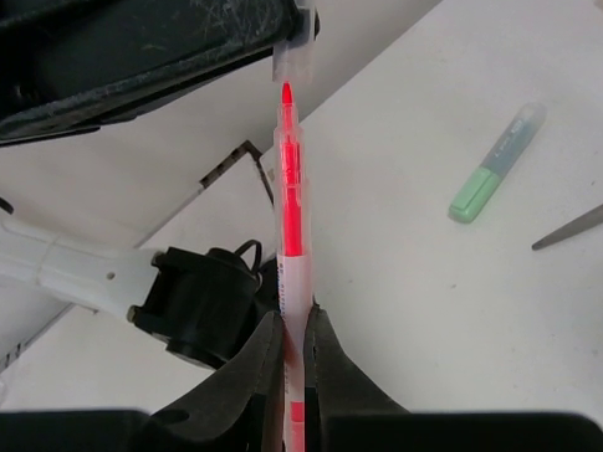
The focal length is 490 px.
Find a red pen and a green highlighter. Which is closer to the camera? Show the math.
Red pen: at (294, 255), depth ≈ 13.4 cm
Green highlighter: at (484, 180), depth ≈ 40.2 cm
Compare the depths: 13.4 < 40.2
Answer: red pen
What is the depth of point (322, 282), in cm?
48.2
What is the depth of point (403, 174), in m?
0.482
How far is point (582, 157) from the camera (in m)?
0.378
